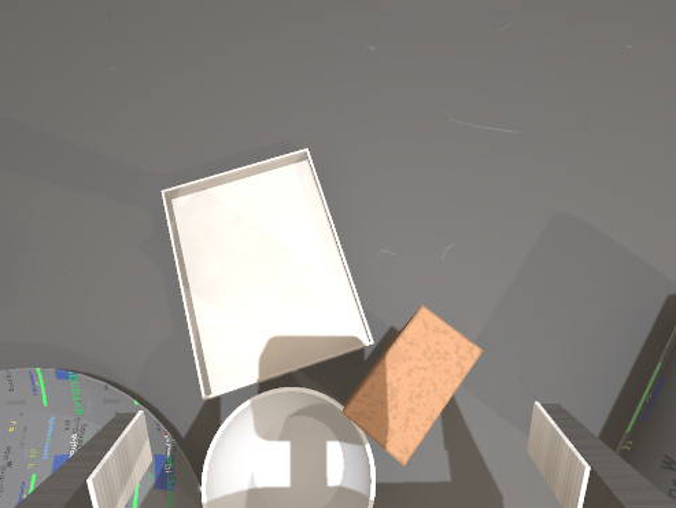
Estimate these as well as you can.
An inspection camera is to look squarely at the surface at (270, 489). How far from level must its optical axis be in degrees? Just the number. 90
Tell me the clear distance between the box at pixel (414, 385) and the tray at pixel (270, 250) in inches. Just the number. 0.3
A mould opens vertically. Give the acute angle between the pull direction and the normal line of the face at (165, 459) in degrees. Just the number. 27
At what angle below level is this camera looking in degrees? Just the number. 71
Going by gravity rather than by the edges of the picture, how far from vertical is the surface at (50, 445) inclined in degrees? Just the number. 90
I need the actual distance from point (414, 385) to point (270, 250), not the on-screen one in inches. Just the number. 5.6
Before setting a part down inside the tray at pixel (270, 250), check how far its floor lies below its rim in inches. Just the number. 0.4
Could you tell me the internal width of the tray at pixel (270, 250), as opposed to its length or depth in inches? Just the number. 3.8
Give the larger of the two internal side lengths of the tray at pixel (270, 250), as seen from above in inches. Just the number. 5.2
